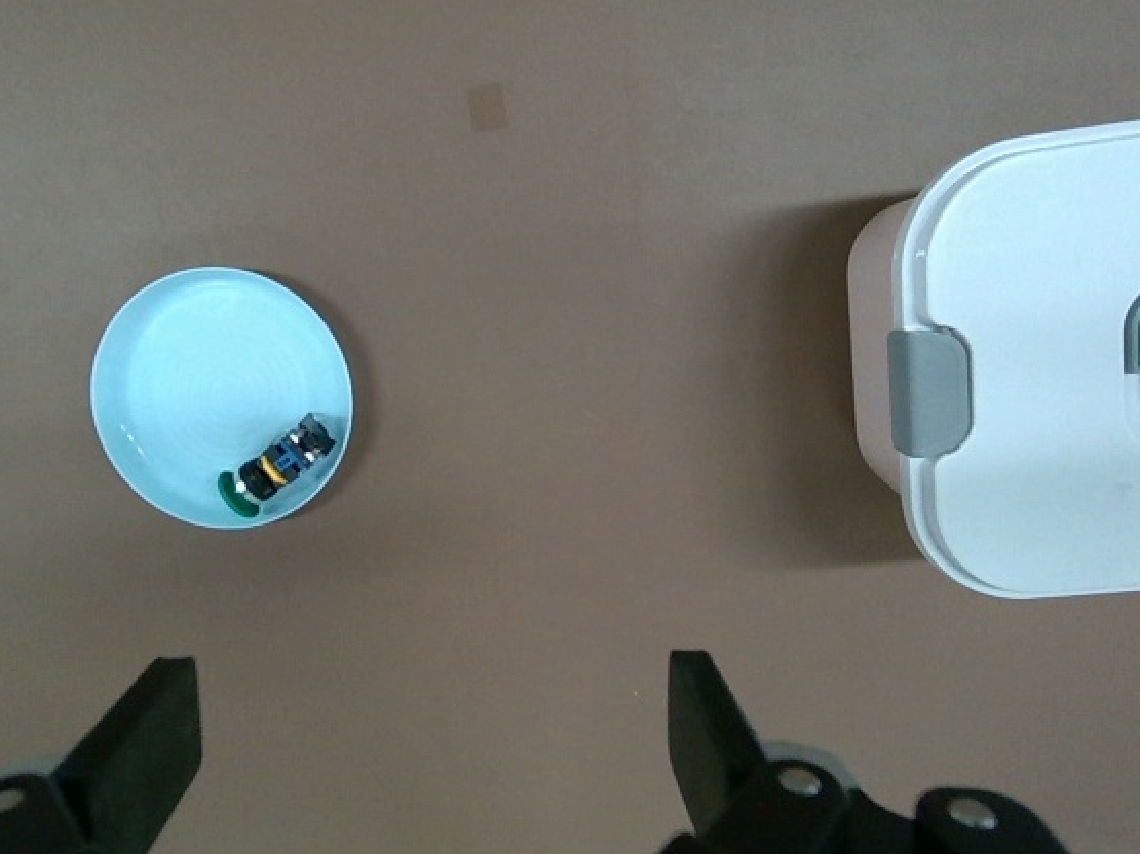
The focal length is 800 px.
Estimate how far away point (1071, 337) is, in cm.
38.6
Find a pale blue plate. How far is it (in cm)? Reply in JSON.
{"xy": [216, 360], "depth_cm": 56.2}
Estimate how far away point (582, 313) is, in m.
0.55
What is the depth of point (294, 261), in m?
0.55
